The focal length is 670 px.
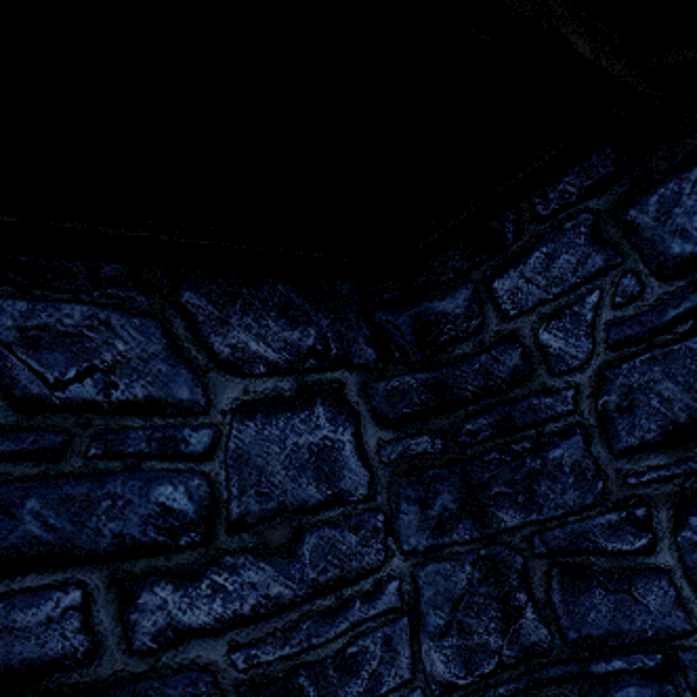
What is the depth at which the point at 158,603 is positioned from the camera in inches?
95.4

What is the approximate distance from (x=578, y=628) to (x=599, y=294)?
1692mm

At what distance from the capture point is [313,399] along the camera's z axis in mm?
3274

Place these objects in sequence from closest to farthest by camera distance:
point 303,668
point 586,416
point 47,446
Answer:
point 47,446, point 303,668, point 586,416

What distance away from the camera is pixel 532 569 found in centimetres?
334

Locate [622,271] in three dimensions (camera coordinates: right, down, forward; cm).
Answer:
(126, -34, 305)

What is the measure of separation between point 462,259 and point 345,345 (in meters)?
0.81

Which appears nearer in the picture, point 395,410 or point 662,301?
point 662,301

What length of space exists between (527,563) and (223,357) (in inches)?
73.1

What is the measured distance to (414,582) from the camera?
10.5 feet

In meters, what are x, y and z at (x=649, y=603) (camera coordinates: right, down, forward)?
(1.44, 1.21, 2.90)

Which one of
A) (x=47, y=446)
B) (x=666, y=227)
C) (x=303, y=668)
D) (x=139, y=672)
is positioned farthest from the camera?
(x=666, y=227)

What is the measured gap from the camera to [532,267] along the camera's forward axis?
11.2ft

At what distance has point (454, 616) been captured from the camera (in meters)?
3.27

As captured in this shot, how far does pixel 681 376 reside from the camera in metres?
2.83

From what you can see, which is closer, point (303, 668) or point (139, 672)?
point (139, 672)

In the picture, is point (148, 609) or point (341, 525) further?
point (341, 525)

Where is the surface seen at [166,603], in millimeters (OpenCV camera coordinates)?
(-662, 942, 2442)

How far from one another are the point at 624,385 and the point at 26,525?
2491 millimetres

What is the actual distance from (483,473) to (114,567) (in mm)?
1933

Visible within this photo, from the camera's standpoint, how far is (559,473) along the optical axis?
3.28 metres

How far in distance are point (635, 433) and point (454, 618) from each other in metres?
1.31

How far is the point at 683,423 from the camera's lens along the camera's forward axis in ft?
9.24
